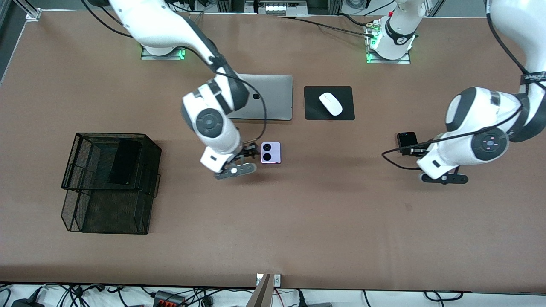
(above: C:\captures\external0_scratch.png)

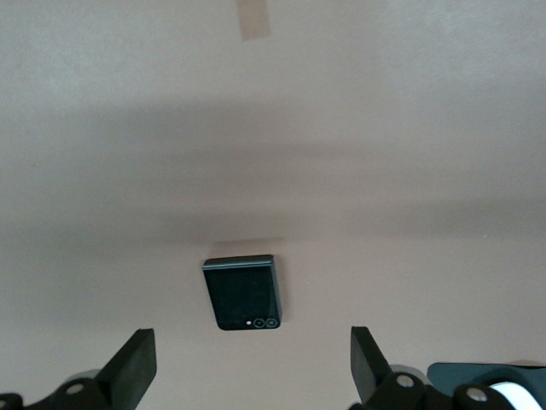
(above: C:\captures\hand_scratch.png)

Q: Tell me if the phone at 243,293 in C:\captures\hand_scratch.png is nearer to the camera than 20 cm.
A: No.
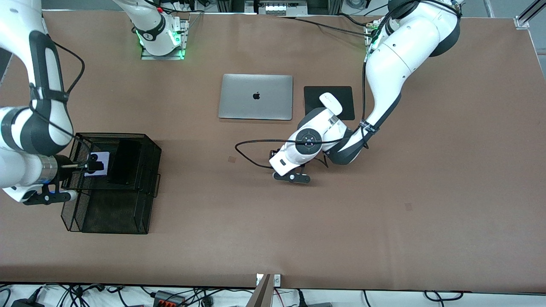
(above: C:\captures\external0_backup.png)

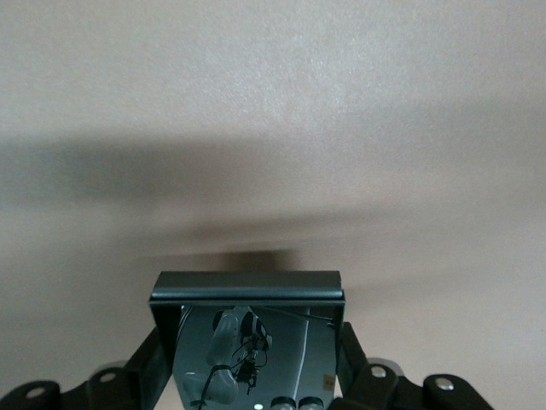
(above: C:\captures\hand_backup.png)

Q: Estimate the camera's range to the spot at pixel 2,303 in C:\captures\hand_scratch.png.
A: 39.6 cm.
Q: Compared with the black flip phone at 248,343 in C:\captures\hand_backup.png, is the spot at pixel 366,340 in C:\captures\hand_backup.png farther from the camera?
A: Yes.
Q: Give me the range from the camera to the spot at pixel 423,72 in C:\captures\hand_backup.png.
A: 16.0 cm.
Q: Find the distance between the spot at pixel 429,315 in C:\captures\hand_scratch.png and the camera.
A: 34.8 cm.
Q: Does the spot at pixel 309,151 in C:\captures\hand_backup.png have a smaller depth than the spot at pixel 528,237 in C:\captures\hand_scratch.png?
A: Yes.
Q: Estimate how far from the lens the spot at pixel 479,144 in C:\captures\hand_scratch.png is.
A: 27.8 cm.
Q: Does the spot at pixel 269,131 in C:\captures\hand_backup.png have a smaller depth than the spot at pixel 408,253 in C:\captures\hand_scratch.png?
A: Yes.
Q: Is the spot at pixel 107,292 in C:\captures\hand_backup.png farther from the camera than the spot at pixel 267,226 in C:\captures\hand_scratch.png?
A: No.
